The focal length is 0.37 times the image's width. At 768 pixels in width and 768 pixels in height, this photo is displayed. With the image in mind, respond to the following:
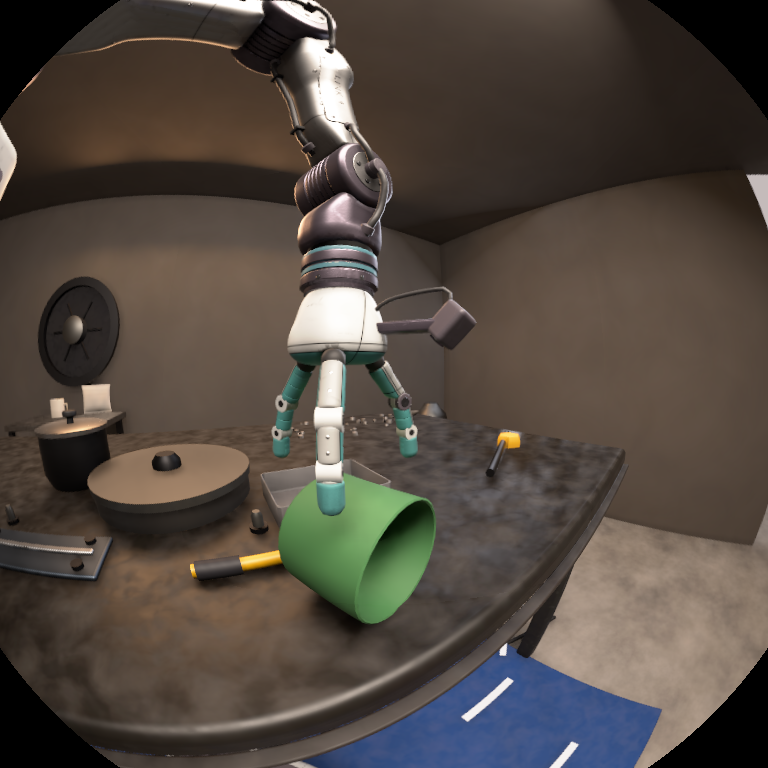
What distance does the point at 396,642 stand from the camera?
15.0 centimetres

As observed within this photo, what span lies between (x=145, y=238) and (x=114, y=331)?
26.46 inches

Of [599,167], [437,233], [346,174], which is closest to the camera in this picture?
[346,174]

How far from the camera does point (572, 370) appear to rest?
1.682m

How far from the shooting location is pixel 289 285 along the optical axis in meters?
1.884

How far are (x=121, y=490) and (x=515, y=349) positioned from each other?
2362 millimetres

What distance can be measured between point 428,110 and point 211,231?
62.34 inches

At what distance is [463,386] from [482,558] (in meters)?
2.415

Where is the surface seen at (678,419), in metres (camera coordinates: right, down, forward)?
(1.793, 0.216, 1.022)

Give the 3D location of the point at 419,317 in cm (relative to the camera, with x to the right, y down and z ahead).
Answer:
(33.3, -62.4, 257.3)

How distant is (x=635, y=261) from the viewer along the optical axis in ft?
3.870

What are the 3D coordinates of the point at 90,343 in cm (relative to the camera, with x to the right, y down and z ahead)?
(-188.8, -26.0, 108.1)

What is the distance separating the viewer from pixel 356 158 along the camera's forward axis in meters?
0.166

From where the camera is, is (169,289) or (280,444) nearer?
(280,444)

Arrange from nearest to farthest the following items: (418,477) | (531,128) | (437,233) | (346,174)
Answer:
1. (346,174)
2. (418,477)
3. (531,128)
4. (437,233)

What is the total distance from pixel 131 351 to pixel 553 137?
2.842 meters

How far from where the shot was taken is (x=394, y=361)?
243.3 cm

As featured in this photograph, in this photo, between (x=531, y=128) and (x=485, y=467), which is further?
(x=531, y=128)

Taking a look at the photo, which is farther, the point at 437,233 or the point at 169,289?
the point at 437,233

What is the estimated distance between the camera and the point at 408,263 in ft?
8.130

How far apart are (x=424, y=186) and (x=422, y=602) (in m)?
2.175

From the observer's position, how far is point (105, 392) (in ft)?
3.811

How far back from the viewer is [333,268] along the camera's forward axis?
6.89 inches
